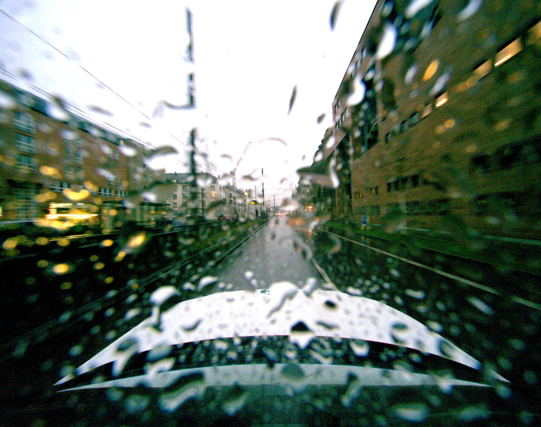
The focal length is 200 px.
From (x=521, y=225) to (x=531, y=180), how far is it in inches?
69.6

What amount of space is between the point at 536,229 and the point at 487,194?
2.34 meters

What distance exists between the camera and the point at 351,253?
790cm

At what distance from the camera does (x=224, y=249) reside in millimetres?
8258

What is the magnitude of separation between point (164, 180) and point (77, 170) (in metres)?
23.0

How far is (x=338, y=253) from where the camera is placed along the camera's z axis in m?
7.69

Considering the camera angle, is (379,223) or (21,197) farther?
(21,197)

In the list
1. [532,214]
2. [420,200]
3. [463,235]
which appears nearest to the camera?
[532,214]

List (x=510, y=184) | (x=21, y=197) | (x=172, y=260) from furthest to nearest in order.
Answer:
(x=21, y=197)
(x=510, y=184)
(x=172, y=260)

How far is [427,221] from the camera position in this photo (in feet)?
44.3

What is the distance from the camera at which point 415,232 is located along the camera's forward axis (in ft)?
42.6

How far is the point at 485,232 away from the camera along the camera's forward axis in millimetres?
9641

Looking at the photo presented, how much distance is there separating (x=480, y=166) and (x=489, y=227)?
11.1 ft

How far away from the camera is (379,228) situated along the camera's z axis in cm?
1715

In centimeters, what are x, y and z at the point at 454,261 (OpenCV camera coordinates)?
(566, 153, 637)

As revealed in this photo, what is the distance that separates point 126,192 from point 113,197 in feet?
12.7

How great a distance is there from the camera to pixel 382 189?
1964cm

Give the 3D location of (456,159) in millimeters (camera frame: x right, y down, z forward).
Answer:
(10002, -2850, 11121)

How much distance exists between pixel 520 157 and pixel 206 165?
43.4ft

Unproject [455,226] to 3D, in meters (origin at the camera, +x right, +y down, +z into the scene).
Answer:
(10.18, 0.79, 11.41)

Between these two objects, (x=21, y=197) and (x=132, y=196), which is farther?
(x=132, y=196)

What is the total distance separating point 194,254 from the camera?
600 cm

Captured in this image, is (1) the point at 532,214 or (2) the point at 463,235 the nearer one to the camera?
(1) the point at 532,214
